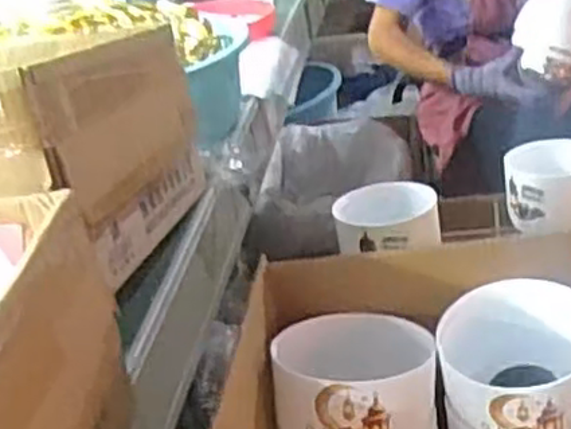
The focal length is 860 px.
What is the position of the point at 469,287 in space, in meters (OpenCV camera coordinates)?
(0.159, 0.062, 0.730)

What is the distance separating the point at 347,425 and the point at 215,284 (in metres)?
0.508

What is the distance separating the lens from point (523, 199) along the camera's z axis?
3.623 ft

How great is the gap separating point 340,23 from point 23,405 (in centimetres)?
211.2

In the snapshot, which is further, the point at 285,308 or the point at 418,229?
the point at 418,229

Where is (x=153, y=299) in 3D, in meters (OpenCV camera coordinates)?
(-0.128, 0.086, 0.882)

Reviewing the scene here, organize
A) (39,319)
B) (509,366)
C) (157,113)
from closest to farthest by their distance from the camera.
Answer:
(39,319), (509,366), (157,113)

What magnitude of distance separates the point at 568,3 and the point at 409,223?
0.534 m

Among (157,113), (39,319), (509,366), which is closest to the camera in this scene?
(39,319)

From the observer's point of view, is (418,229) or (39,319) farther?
(418,229)

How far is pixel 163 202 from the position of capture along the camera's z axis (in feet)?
3.029

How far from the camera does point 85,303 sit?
0.633 metres

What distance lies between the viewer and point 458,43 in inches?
61.38

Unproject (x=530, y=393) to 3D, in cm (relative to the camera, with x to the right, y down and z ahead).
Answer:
(18.7, 13.7, 63.4)

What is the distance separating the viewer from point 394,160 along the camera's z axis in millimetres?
1570

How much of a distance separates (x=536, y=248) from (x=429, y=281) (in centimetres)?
9.8

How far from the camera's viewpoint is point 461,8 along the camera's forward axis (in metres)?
1.537

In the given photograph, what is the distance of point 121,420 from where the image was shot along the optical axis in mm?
667

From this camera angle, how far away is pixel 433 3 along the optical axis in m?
1.524

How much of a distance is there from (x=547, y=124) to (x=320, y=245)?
0.445 meters

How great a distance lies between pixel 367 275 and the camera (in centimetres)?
74.3

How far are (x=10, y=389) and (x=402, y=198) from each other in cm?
63.7
